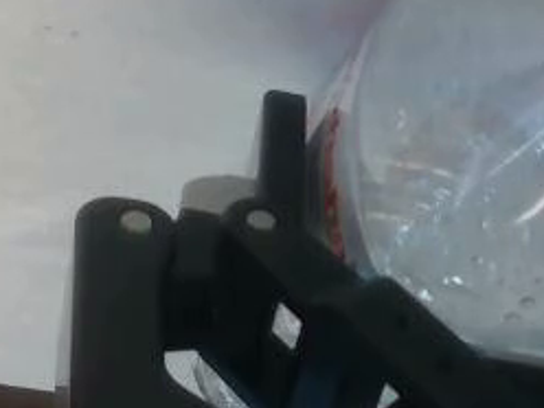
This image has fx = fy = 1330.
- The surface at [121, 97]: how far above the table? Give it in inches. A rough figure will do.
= 0
